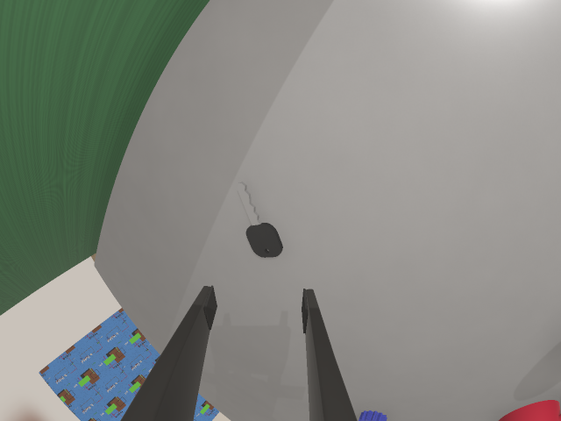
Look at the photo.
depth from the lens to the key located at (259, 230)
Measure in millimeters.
Approximately 172 mm.
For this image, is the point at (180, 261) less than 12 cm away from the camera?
No
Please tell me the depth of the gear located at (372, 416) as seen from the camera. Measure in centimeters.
The depth is 20.7 cm.
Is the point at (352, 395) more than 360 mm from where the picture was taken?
No
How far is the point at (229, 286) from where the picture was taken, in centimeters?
22.5 cm, roughly.
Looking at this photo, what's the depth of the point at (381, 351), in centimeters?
It's about 16.8 cm away.
